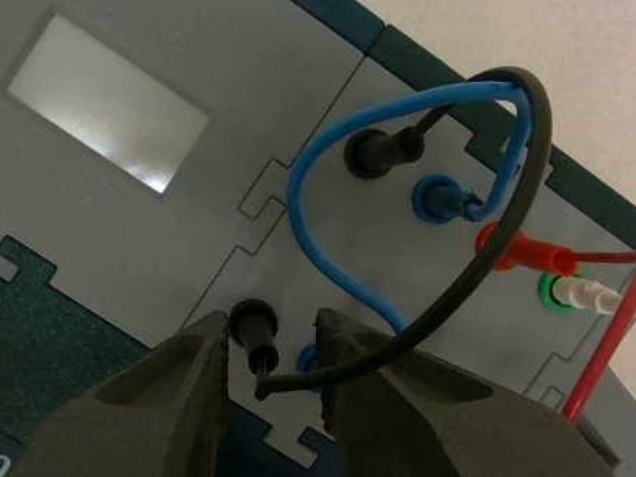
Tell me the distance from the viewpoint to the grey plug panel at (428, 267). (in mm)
approximately 177 mm
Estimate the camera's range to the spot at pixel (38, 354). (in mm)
approximately 160 mm
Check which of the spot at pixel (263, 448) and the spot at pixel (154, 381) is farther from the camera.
the spot at pixel (263, 448)
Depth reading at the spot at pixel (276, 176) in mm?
approximately 166 mm
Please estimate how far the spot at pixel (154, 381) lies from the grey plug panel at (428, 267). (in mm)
approximately 101 mm
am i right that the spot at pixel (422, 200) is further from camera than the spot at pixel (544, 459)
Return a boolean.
true
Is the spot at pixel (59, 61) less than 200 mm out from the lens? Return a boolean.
true
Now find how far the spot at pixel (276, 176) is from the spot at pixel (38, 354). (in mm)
approximately 82 mm
